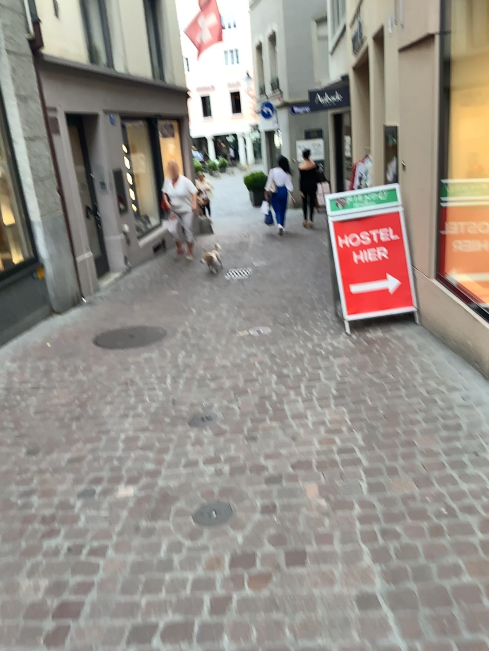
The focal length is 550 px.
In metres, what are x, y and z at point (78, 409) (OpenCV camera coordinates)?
(-1.09, 0.61, 3.63)

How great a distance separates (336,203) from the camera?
475 centimetres

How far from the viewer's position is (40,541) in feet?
7.68

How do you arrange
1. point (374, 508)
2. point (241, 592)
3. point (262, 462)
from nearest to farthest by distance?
point (241, 592) < point (374, 508) < point (262, 462)

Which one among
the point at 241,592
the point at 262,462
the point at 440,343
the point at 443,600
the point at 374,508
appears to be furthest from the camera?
the point at 440,343

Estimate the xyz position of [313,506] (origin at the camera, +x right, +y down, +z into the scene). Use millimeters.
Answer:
(305, 821, 2381)

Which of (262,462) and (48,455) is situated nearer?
(262,462)

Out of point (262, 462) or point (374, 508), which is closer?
point (374, 508)

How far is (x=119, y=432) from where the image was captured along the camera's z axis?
3.26 m

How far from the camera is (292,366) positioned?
400 cm

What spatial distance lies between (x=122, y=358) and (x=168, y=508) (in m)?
2.23

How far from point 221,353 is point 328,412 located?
144cm

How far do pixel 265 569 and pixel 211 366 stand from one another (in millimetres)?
2240

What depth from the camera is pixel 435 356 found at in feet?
12.5

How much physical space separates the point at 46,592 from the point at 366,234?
3643 mm

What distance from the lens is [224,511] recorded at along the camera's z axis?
243cm

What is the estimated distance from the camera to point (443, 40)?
3.82 meters

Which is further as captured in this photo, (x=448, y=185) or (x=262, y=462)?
(x=448, y=185)

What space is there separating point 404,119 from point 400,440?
262cm

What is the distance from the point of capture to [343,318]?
474 cm

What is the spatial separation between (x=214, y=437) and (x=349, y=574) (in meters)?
1.27

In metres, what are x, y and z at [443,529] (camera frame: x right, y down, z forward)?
(0.78, 0.83, 2.14)

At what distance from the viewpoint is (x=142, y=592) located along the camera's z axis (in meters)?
2.00
